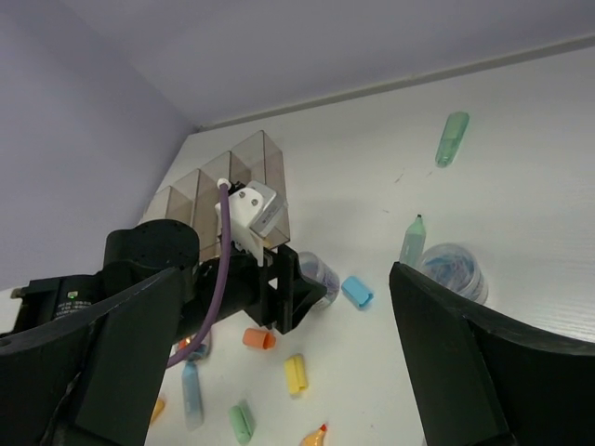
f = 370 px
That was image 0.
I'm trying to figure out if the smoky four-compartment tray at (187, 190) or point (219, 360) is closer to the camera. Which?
point (219, 360)
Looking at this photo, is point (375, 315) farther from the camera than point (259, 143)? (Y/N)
N
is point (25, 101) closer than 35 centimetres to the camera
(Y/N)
N
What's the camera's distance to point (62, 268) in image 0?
78.2 centimetres
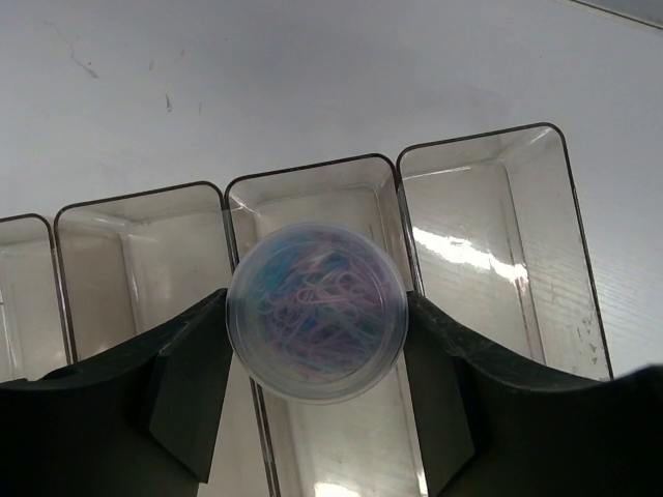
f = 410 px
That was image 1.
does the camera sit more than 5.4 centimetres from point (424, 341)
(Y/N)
Y
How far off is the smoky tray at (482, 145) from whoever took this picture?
20.0 centimetres
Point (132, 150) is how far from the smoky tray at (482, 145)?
20.1 centimetres
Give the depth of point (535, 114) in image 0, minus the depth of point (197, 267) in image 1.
20.9 centimetres
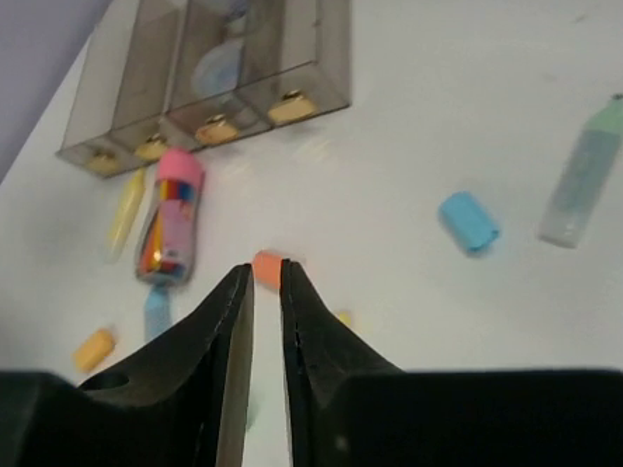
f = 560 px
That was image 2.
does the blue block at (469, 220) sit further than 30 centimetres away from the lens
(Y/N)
Y
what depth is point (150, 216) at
48.6 centimetres
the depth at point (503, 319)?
34.7 centimetres
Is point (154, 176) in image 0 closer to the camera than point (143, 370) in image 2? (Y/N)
N
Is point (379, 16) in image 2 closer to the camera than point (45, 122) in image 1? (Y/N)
N
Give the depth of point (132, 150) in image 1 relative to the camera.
24.4 centimetres
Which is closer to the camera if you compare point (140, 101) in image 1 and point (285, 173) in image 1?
point (285, 173) in image 1
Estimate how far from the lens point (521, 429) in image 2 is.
3.3 centimetres
